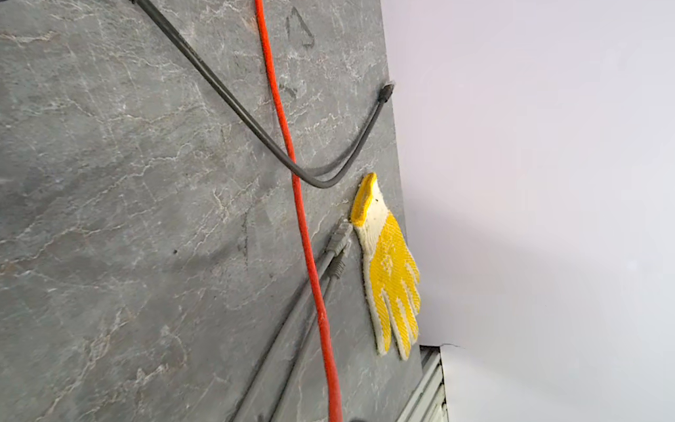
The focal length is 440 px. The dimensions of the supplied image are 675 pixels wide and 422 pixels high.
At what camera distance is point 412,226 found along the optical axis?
706 millimetres

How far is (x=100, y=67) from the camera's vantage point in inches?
8.48

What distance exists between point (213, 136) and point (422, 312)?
0.525 metres

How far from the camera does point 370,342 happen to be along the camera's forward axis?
494 millimetres

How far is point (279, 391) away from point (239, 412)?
0.050 metres

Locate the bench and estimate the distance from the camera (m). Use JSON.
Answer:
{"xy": [63, 235], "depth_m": 0.194}

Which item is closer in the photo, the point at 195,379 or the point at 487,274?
the point at 195,379

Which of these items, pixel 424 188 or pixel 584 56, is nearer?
pixel 584 56

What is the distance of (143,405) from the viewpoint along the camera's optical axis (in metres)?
0.227

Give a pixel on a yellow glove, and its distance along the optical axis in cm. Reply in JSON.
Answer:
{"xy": [390, 275], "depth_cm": 53.6}

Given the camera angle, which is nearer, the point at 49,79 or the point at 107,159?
the point at 49,79

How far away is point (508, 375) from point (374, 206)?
0.365 m

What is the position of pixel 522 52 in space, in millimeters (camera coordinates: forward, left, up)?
(611, -241, 196)

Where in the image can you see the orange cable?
(280, 100)

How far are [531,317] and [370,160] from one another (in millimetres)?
332

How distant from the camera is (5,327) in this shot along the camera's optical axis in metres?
0.170

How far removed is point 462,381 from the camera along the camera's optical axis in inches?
28.39

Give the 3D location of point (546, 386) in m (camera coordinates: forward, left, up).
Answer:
(0.671, -0.293, -0.233)

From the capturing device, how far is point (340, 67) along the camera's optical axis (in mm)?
475

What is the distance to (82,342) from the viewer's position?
0.199 metres
